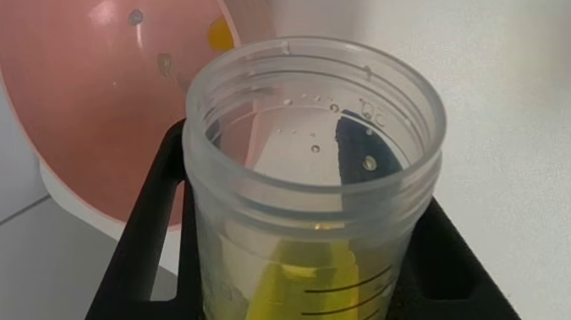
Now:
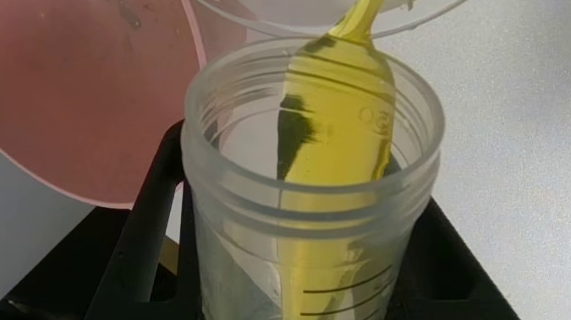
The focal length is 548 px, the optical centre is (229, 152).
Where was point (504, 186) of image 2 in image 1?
[539, 169]
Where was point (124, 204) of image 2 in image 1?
hidden
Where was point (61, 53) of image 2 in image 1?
[131, 123]
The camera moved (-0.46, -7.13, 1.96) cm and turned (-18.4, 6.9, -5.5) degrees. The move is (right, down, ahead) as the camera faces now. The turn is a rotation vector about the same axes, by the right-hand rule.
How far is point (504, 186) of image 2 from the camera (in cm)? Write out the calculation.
Match in image 1: (539, 169)
Lens distortion: small
With the camera's turn undone = (539, 169) rotated by (18.4, -6.9, 5.5) degrees = (471, 19)
Disparity in y = 19 - 186 = -167 px
Pixels from centre = 19 - 152 = -133 px
Depth = (focal length * move down - pixels from centre * move ahead) / disparity = (548 * (-7.13) - (-133) * 1.96) / (-167) = (-3907.24 - (-260.68)) / (-167) = -3646.56 / (-167) = 21.8 cm
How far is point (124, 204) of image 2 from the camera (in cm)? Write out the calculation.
Match in image 1: hidden, so can't triangulate
Estimated depth: about 21.8 cm
